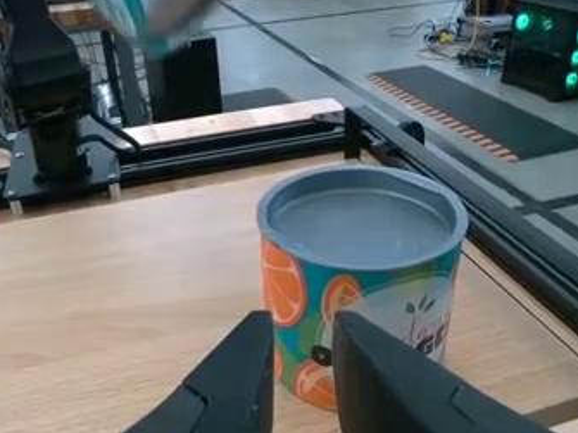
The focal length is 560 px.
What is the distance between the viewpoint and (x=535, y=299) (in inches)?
9.04

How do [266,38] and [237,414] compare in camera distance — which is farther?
[266,38]

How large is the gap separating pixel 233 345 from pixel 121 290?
16.8 centimetres

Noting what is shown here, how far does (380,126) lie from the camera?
1.005ft

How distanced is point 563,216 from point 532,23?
1705 mm

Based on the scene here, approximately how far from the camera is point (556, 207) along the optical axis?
238.5 cm

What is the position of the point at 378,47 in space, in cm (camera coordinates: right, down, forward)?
(67.4, -128.1, 441.9)

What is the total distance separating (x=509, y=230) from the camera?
8.90 inches

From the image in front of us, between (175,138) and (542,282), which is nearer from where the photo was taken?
(542,282)

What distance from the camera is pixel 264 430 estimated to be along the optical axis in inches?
3.33

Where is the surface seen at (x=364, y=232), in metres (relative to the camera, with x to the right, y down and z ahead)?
(0.023, 0.005, 0.176)

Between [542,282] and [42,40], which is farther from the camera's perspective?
[42,40]

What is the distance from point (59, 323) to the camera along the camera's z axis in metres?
0.223

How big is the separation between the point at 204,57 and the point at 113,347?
235.7 cm

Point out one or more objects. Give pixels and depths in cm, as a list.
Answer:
- orange-labelled can (363,283): 15.4 cm

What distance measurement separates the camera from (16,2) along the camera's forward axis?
0.533 meters

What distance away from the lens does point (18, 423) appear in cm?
17.9

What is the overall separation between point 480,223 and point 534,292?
0.035 meters
